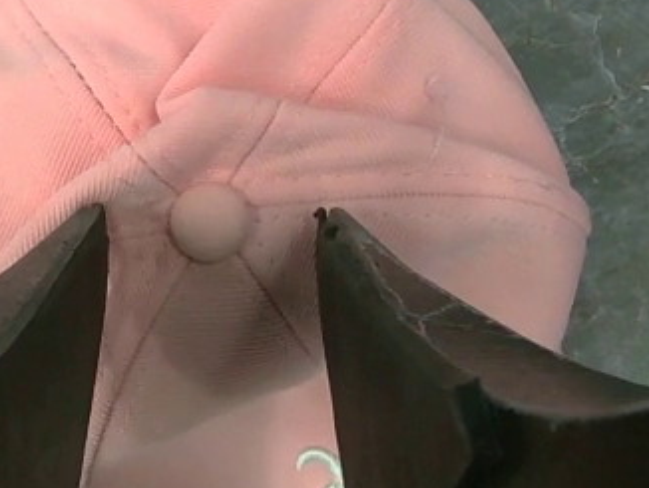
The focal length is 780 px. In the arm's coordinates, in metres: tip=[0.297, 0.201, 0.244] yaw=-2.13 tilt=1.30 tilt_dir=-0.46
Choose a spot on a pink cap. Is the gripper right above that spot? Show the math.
Pink cap: at (216, 60)
Going straight down, the gripper lands at: (209, 235)
Error right in the image: about 0.004 m
Error up in the image: about 0.035 m
Image right, in the arm's axes = (cos(yaw), sin(yaw)) = (cos(-2.13), sin(-2.13)) = (-0.531, -0.848)
Image up, in the arm's axes = (-sin(yaw), cos(yaw)) = (0.848, -0.531)
Move = error right * image right + error up * image up = 0.004 * (-0.531, -0.848) + 0.035 * (0.848, -0.531) = (0.028, -0.022) m
New position = tip + move = (0.297, 0.201) + (0.028, -0.022) = (0.325, 0.179) m
Distance to move = sqrt(0.028^2 + (-0.022)^2) = 0.036 m
Lined up (within 0.02 m)? 0.036 >= 0.02, so no
